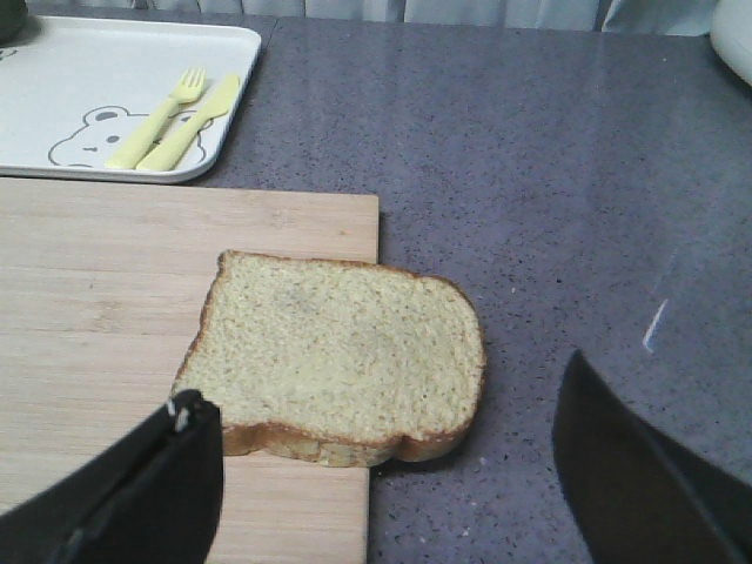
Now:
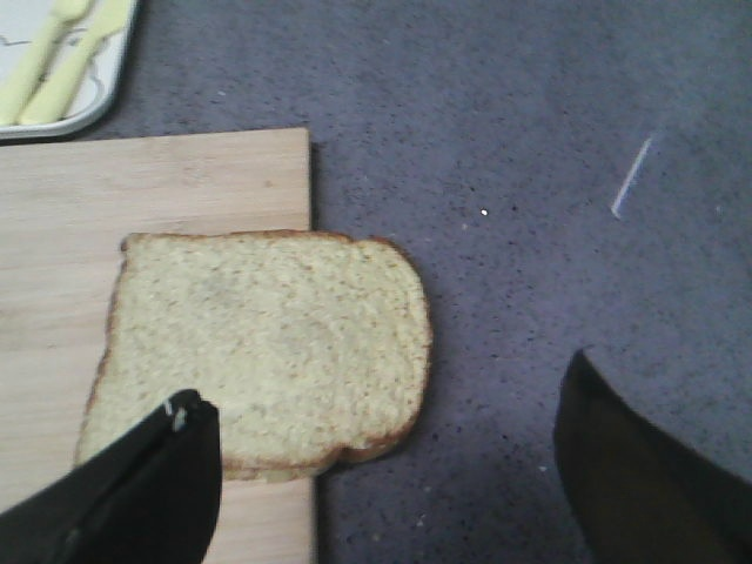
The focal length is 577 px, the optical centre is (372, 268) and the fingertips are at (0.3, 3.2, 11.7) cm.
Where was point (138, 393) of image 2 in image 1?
[223, 368]
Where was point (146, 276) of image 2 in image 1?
[237, 283]
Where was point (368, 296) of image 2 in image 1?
[429, 320]
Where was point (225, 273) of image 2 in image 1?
[305, 288]
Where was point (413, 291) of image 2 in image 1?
[468, 322]
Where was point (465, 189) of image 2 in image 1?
[514, 261]
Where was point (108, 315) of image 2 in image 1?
[203, 307]
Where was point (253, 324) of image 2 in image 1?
[327, 329]
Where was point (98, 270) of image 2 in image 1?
[192, 281]
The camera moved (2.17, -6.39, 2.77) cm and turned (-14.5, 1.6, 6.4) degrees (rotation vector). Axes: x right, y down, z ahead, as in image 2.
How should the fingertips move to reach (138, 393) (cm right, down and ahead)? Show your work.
Match in image 1: (223, 368)
Lens distortion: small
With the camera's turn undone = (223, 368) rotated by (14.5, -1.6, -6.4) degrees = (212, 238)
Shift in y = 238 - 393 = -155 px
Pixels from centre = 238 - 268 = -30 px
Depth = (focal length · move down - pixels from centre · move ahead) / shift = (577 · (-6.39) - (-30) · 2.77) / (-155) = (-3687.03 - (-83.1)) / (-155) = -3603.93 / (-155) = 23.3 cm
Right of the camera = (x - centre x) · depth / focal length = (138 - 372) · 23.3 / 577 = -9.4 cm
Down from the camera = (y - centre y) · depth / focal length = (393 - 268) · 23.3 / 577 = 5.0 cm
Offset = (right, down, depth) - fingertips = (-9.4, 5.0, 23.3) - (0.3, 3.2, 11.7) = (-9.7, 1.8, 11.6) cm
Would closing now pinch that exact spot? no
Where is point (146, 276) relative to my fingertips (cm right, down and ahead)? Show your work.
Match in image 1: (237, 283)
Lens distortion: small
With the camera's turn undone = (237, 283) rotated by (14.5, -1.6, -6.4) degrees = (211, 151)
Shift in y = 151 - 276 = -125 px
Pixels from centre = 151 - 268 = -117 px
Depth = (focal length · move down - pixels from centre · move ahead) / shift = (577 · (-6.39) - (-117) · 2.77) / (-125) = (-3687.03 - (-324.09)) / (-125) = -3362.94 / (-125) = 26.9 cm
Right of the camera = (x - centre x) · depth / focal length = (146 - 372) · 26.9 / 577 = -10.5 cm
Down from the camera = (y - centre y) · depth / focal length = (276 - 268) · 26.9 / 577 = 0.4 cm
Offset = (right, down, depth) - fingertips = (-10.5, 0.4, 26.9) - (0.3, 3.2, 11.7) = (-10.8, -2.8, 15.2) cm
Would closing now pinch that exact spot? no
